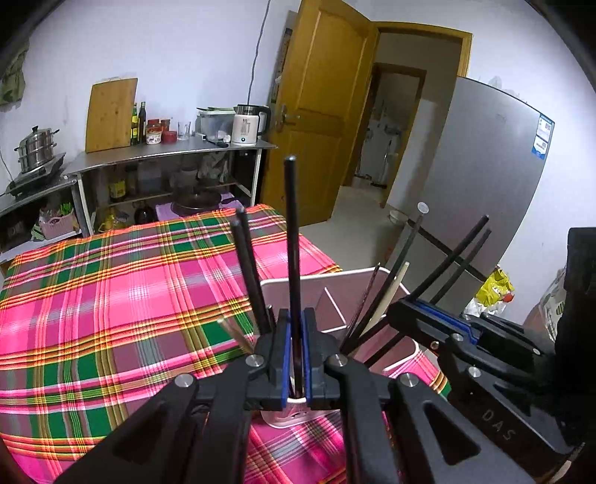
Question: The surface at 372,144 or the surface at 293,439, farther from camera?
Answer: The surface at 372,144.

Question: What's the z-distance of the surface at 263,153 from the camera? I need it in metres.
Answer: 1.37m.

Question: How far into the scene is the surface at 337,219, counting from the camera? I need it in metres.
Answer: 2.26m.

Question: Quick one: depth of the surface at 208,197? I need it in metres.
Answer: 1.25m.

